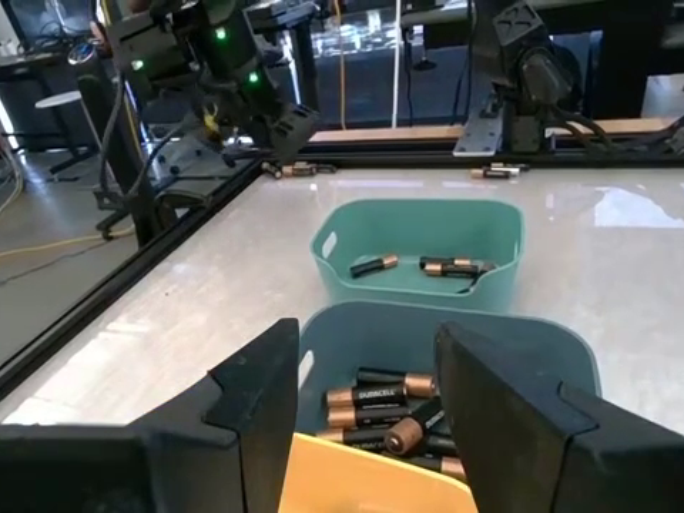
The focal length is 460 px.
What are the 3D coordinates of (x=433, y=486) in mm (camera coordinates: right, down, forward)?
(37, 94, 190)

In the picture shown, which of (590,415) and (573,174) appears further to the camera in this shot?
(573,174)

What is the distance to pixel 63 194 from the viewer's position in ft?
11.08

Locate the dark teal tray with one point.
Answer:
(537,356)

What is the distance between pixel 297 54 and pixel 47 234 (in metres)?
1.94

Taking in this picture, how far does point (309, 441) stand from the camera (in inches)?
8.30

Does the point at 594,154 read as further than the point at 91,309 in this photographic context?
Yes

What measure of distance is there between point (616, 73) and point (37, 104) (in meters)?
3.74

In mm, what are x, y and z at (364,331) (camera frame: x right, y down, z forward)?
(14, 48, 300)

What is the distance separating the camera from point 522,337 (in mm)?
267

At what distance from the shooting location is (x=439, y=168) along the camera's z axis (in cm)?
60.6

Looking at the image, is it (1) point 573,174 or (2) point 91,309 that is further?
(1) point 573,174

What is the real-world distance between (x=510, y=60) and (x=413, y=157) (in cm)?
16.3

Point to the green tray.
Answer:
[423,235]

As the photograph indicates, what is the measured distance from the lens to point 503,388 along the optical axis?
0.07 meters

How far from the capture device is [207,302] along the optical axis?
42.3 cm

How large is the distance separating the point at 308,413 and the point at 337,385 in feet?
0.11

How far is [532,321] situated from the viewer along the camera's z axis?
0.854 feet

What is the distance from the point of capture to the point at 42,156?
3.81 m
